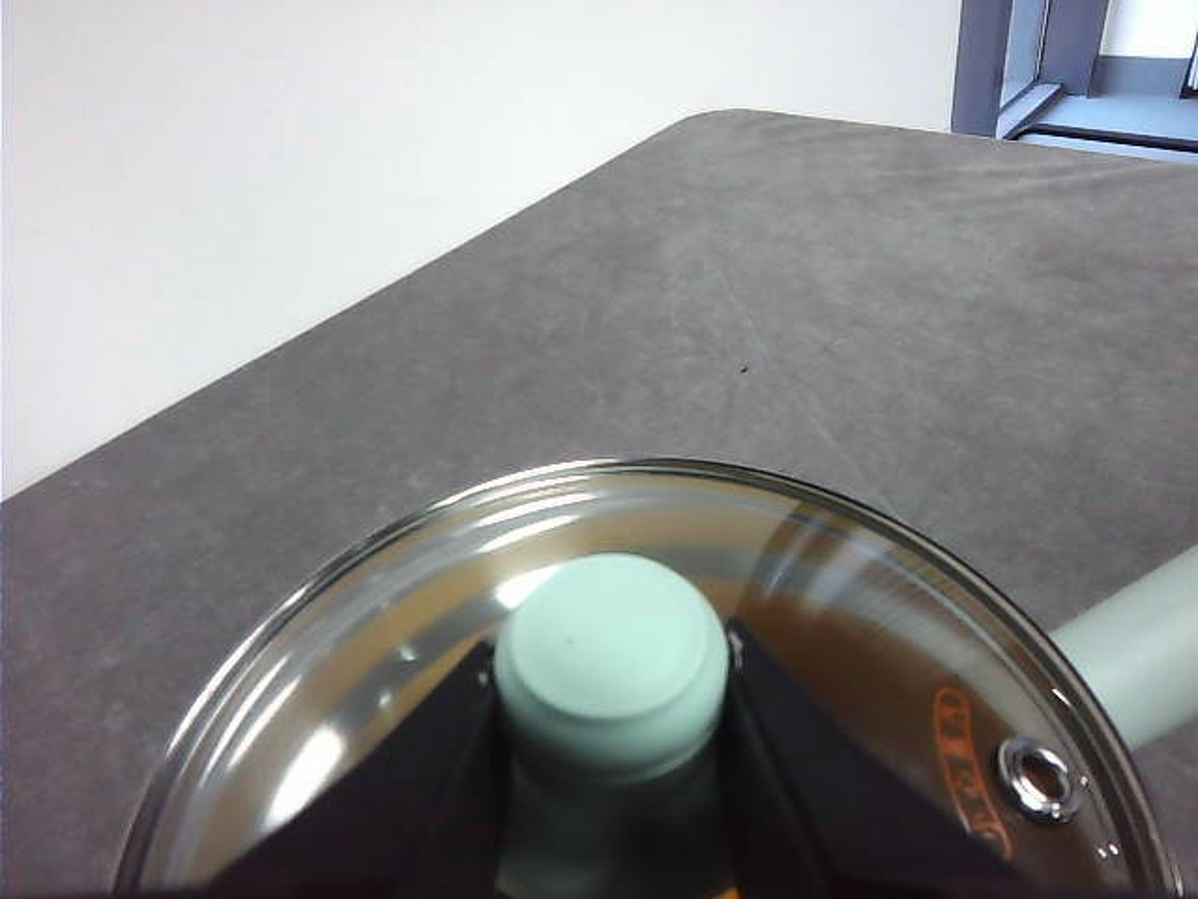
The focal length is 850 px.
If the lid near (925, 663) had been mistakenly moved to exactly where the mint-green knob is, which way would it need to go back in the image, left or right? right
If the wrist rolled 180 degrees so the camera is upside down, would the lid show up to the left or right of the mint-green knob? left
